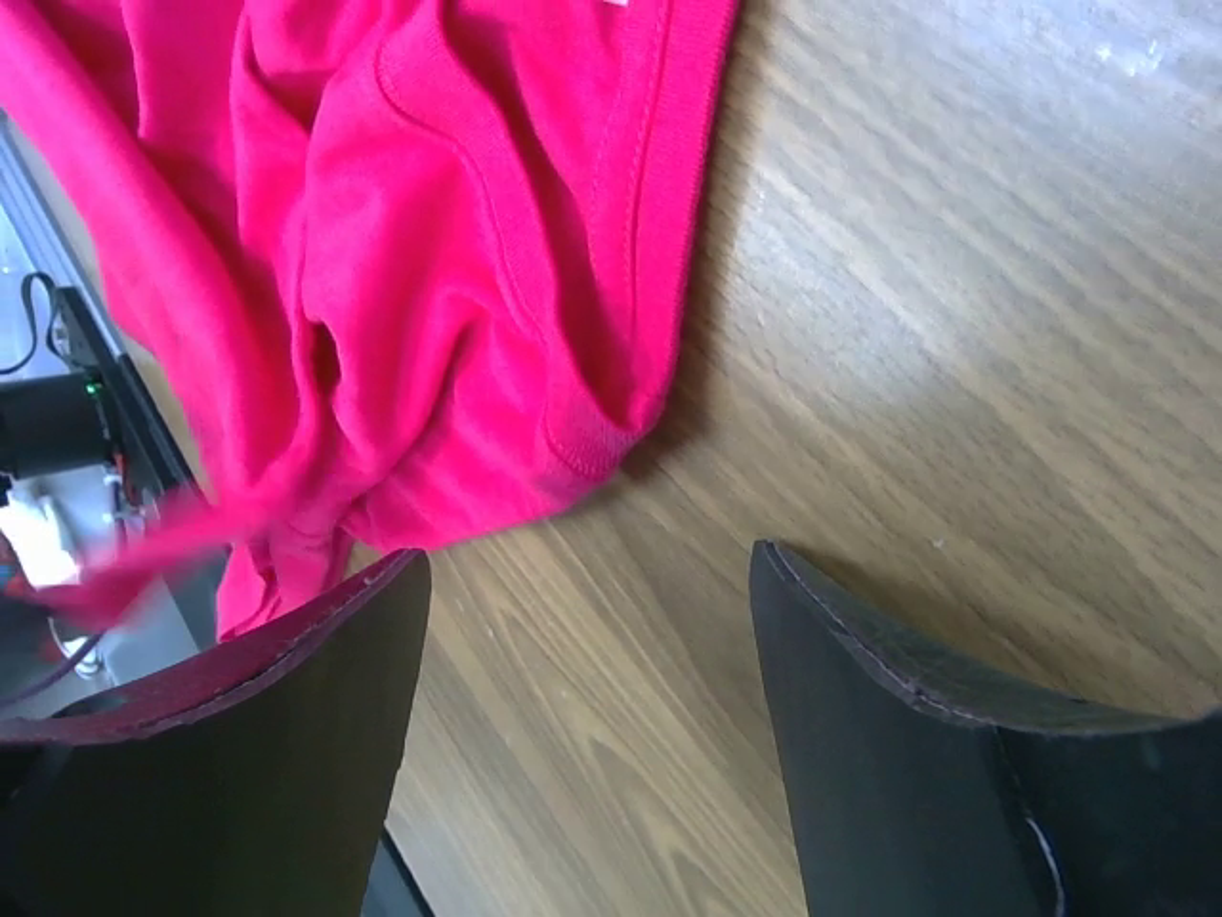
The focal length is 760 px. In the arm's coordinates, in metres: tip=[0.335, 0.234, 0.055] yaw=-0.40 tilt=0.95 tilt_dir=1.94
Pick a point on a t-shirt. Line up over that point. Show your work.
T-shirt: at (430, 287)
Where the gripper would land: (673, 529)
Offset right in the image: about -0.066 m
Offset up in the image: about 0.053 m
Image right, in the arm's axes = (cos(yaw), sin(yaw)) = (cos(-0.40), sin(-0.40)) = (0.921, -0.389)
Image up, in the arm's axes = (-sin(yaw), cos(yaw)) = (0.389, 0.921)
Move = offset right * image right + offset up * image up = -0.066 * (0.921, -0.389) + 0.053 * (0.389, 0.921) = (-0.040, 0.074) m
Target = tip + move = (0.335, 0.234) + (-0.040, 0.074) = (0.295, 0.308) m
Distance to move = sqrt((-0.040)^2 + 0.074^2) = 0.084 m
Lined up already (within 0.02 m)? 0.084 >= 0.02, so no
